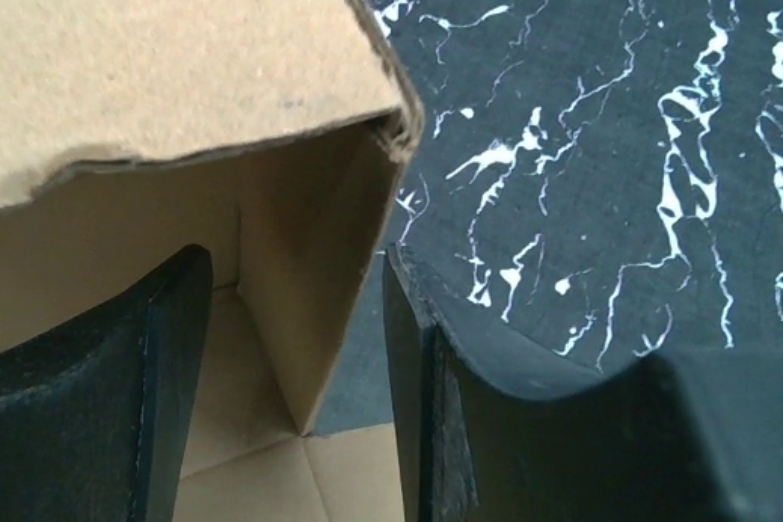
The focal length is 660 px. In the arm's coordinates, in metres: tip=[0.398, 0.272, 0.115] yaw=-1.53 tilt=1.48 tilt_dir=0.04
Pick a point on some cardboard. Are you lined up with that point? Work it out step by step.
Cardboard: at (47, 76)
Going straight down, the gripper lands at: (292, 259)
Gap right in the image ≈ -0.028 m
Gap up in the image ≈ -0.022 m, ignoring height (the point only appears above the landing spot because of the viewpoint)
Image right, in the arm's axes = (cos(yaw), sin(yaw)) = (cos(-1.53), sin(-1.53)) = (0.041, -0.999)
Image up, in the arm's axes = (-sin(yaw), cos(yaw)) = (0.999, 0.041)
Move = gap right * image right + gap up * image up = -0.028 * (0.041, -0.999) + (-0.022) * (0.999, 0.041) = (-0.023, 0.027) m
Goal = tip + move = (0.398, 0.272) + (-0.023, 0.027) = (0.375, 0.299) m
Length of the move = sqrt((-0.023)^2 + 0.027^2) = 0.035 m
Lined up (within 0.02 m)? 0.035 >= 0.02, so no
